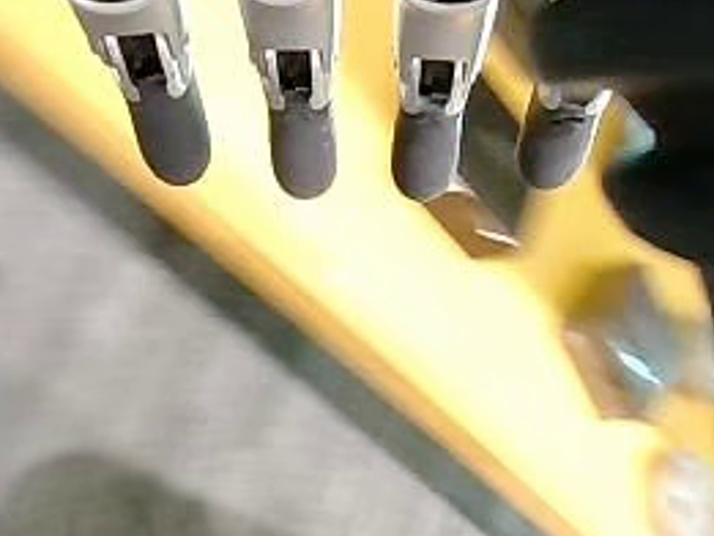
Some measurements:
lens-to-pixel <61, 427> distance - 55.7 centimetres
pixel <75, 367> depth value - 57.0 centimetres
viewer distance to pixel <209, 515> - 62.4 centimetres
